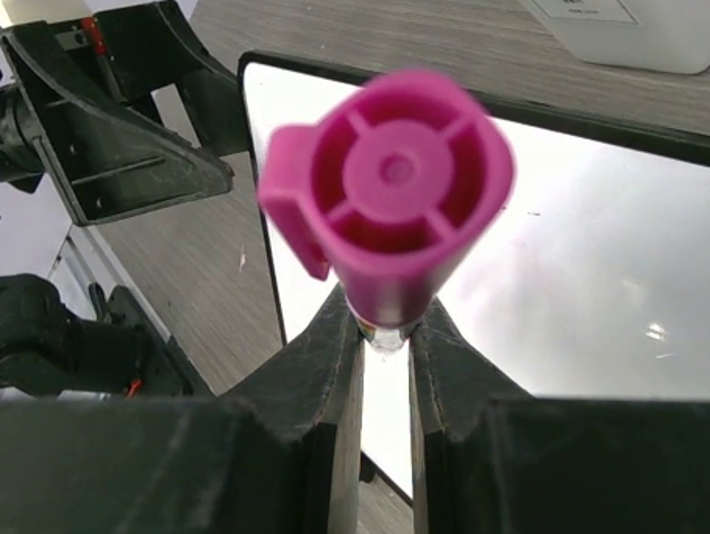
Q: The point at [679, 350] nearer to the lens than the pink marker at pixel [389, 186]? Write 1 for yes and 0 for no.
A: 0
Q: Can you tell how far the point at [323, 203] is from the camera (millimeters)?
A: 61 mm
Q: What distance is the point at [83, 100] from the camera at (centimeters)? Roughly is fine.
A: 29 cm
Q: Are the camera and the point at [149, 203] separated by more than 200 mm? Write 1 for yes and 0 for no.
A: 1
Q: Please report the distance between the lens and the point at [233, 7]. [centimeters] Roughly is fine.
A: 63 cm
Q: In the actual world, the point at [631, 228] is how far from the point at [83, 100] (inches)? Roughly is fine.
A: 10 in
